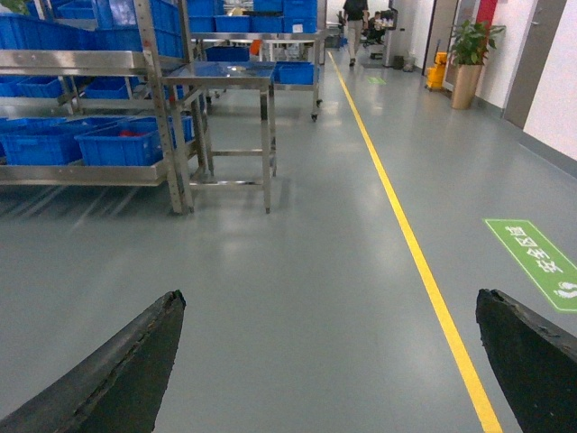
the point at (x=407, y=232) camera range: 203.6 centimetres
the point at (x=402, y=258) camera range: 181.2 centimetres
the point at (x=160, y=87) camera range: 178.9 centimetres
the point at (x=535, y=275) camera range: 169.9 centimetres
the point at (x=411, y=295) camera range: 157.3 centimetres
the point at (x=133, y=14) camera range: 195.6 centimetres
